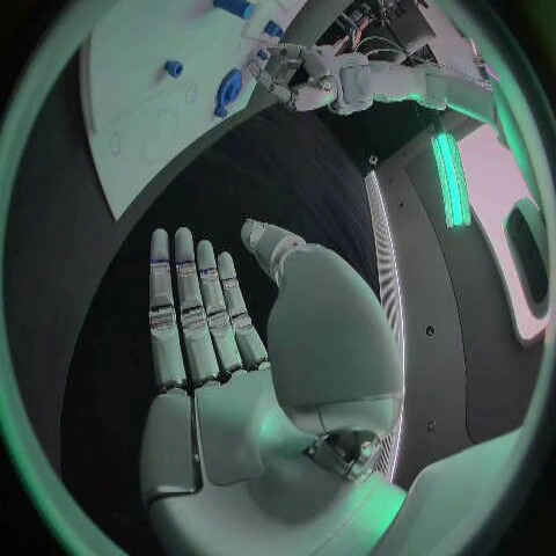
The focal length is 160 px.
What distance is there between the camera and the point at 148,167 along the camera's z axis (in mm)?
155

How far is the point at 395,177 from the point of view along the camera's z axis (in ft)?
6.890

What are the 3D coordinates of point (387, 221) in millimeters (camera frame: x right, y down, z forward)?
(1766, -695, 2000)

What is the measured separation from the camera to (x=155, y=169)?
6.81 inches

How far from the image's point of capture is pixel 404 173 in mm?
1932

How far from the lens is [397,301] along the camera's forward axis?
145.6 centimetres

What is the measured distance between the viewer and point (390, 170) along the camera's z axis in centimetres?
224.7

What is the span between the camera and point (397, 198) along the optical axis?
1937mm

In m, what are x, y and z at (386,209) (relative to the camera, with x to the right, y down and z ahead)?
(1.861, -0.908, 2.104)

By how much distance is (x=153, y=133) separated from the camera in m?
0.124

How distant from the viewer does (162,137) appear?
0.475ft

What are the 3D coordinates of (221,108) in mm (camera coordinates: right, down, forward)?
(-96, -250, 214)
